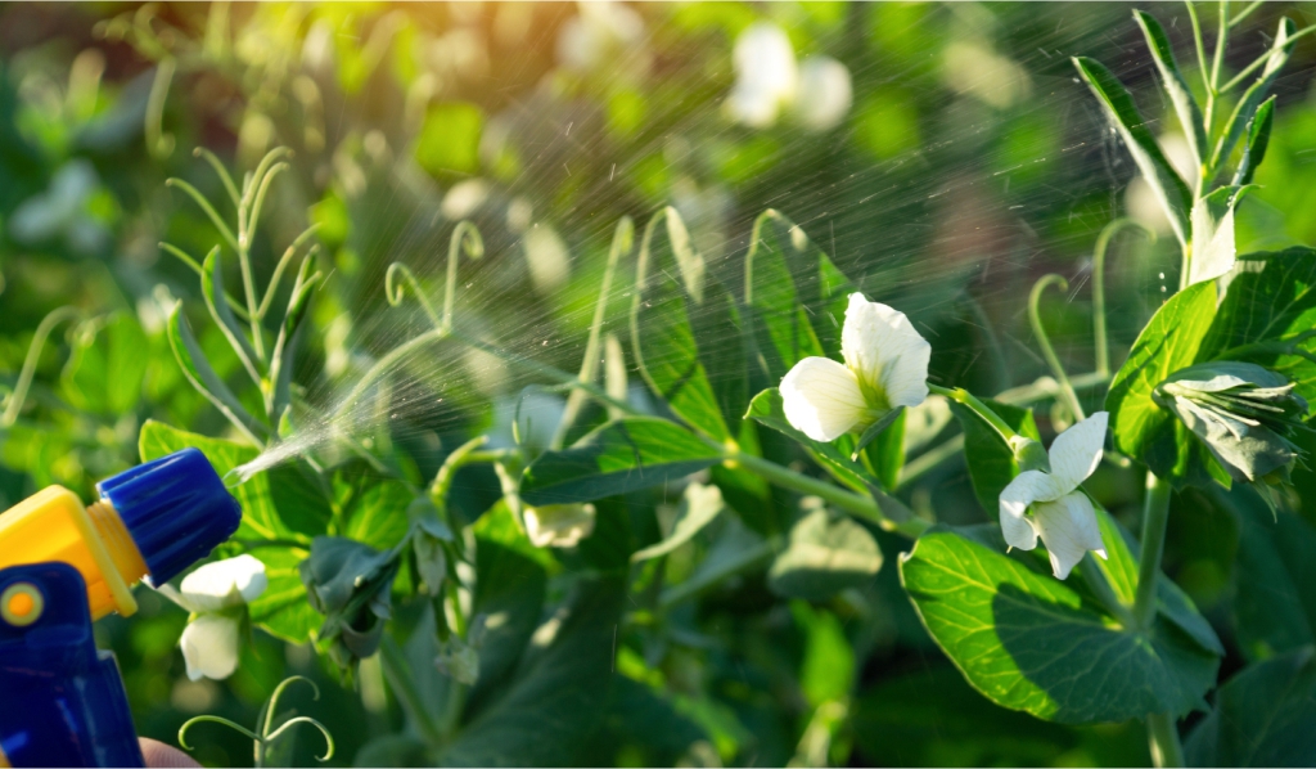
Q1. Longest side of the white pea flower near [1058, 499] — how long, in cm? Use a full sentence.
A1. In the real world, the longest dimension of the white pea flower near [1058, 499] is about 3.0 cm.

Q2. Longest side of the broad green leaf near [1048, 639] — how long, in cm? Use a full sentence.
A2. In the real world, the longest dimension of the broad green leaf near [1048, 639] is about 6.5 cm.

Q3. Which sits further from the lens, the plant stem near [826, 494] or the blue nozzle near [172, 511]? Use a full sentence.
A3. Of the blue nozzle near [172, 511] and the plant stem near [826, 494], the more remote from the camera is the plant stem.

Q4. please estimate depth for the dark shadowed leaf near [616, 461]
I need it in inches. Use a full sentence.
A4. From the lens, the dark shadowed leaf near [616, 461] is about 12.7 in away.

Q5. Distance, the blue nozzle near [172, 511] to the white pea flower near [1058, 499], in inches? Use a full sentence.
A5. From the blue nozzle near [172, 511] to the white pea flower near [1058, 499] it is 6.4 in.

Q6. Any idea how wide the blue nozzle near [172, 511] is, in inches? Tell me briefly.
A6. The blue nozzle near [172, 511] is approximately 1.0 in in width.

